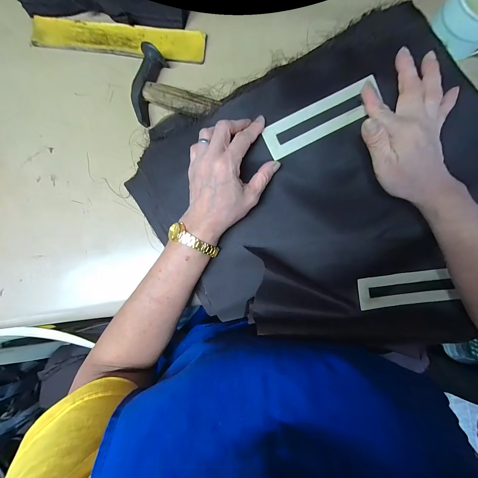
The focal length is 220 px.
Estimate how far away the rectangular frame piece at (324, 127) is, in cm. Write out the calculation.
Endpoints: (266, 146), (378, 90)
True span ≈ 15.7 cm
Span in pixels = √((378 − 266)² + (146 − 90)²) = 125 px
Distance from the camera = focal length × true span / span in pixels = 220 × 15.7 / 125 = 27.6 cm
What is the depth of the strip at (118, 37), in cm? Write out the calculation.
Endpoints: (31, 31), (205, 48)
True span ≈ 27.3 cm
Span in pixels = √((205 − 31)² + (48 − 31)²) = 175 px
Distance from the camera = focal length × true span / span in pixels = 220 × 27.3 / 175 = 34.3 cm
